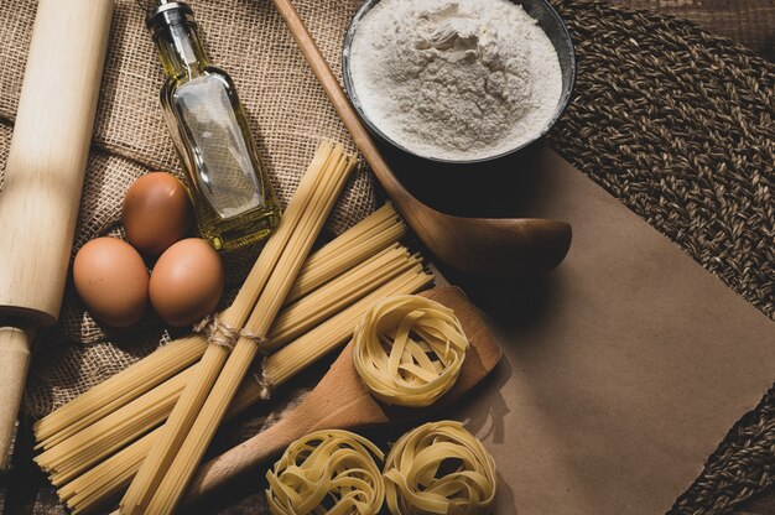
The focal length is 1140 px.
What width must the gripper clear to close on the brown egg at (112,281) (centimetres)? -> 4.1 cm
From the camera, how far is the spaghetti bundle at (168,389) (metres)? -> 0.674 m
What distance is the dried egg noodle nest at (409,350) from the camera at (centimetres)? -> 68.6 cm
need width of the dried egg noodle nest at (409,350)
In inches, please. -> 2.6 in
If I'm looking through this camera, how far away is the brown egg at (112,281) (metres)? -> 0.654 m
